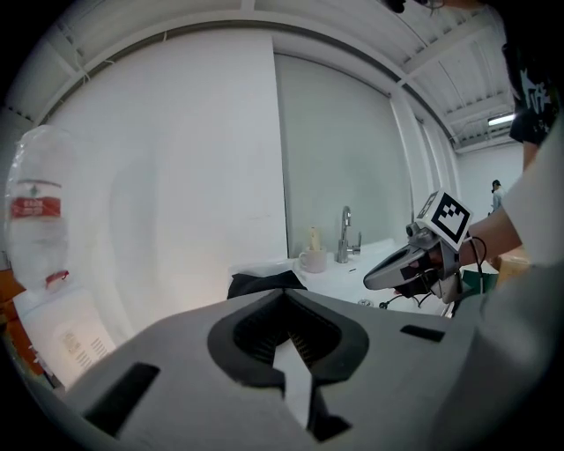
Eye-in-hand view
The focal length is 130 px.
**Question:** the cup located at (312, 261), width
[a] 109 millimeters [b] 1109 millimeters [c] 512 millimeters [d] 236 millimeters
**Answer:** a

